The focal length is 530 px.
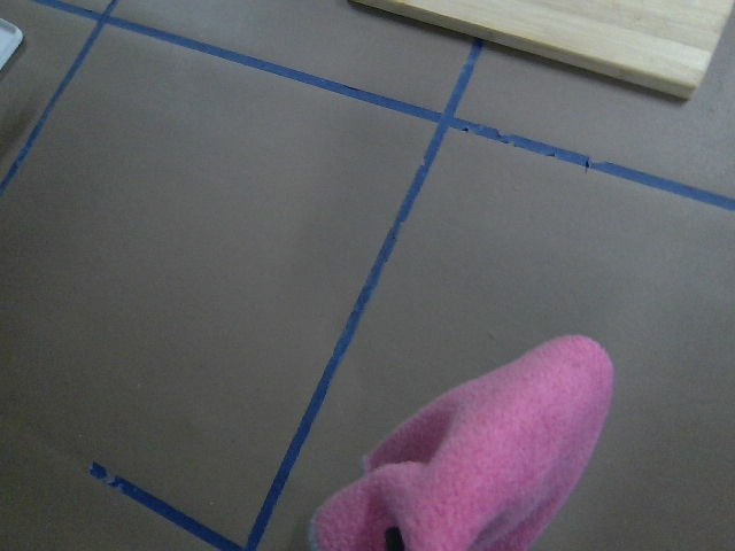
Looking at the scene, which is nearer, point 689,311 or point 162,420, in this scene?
point 689,311

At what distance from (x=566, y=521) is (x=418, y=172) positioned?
0.294m

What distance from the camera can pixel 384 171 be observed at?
469 millimetres

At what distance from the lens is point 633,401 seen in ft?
1.268

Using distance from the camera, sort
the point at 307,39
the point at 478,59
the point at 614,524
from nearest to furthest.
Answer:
the point at 614,524 → the point at 478,59 → the point at 307,39

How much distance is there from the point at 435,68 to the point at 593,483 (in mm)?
368

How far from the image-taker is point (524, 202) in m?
0.438

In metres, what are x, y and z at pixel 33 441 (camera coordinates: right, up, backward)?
(-0.297, -0.149, -0.468)

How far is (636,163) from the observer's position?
1.407ft

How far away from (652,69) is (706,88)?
0.048 metres

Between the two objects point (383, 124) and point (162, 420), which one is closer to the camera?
point (162, 420)

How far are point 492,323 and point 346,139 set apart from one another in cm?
21.1

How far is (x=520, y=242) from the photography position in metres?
0.431

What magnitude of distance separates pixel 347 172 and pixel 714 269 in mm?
303

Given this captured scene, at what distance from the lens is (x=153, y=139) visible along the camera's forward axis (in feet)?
1.724

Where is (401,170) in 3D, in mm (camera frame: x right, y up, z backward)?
(28, 91, -467)

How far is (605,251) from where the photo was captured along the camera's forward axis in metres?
0.416

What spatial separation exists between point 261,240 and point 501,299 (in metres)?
0.214

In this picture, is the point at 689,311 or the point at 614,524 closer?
the point at 614,524

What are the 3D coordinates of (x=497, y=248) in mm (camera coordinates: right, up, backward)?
(105, 21, -433)

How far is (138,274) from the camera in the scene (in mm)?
491

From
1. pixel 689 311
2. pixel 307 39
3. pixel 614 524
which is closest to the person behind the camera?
pixel 614 524

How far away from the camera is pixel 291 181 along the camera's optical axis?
48.4 centimetres
